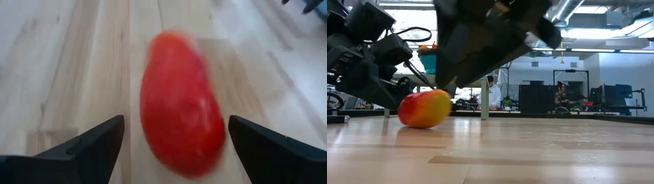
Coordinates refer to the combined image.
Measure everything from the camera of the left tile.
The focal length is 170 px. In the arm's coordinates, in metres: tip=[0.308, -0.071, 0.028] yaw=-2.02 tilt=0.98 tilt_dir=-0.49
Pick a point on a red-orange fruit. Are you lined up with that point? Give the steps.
Red-orange fruit: at (181, 102)
Where the gripper would land, going straight down: (179, 122)
Offset right in the image ≈ 0.001 m
Offset up in the image ≈ 0.010 m
Image right, in the arm's axes = (cos(yaw), sin(yaw)) = (cos(-2.02), sin(-2.02)) = (-0.434, -0.901)
Image up, in the arm's axes = (-sin(yaw), cos(yaw)) = (0.901, -0.434)
Move = offset right × image right + offset up × image up = 0.001 × (-0.434, -0.901) + 0.010 × (0.901, -0.434) = (0.009, -0.005) m
Goal = tip + move = (0.308, -0.071) + (0.009, -0.005) = (0.317, -0.076) m
Length of the move = √(0.009² + (-0.005)²) = 0.010 m
Lined up (within 0.02 m)? 0.010 < 0.02, so yes
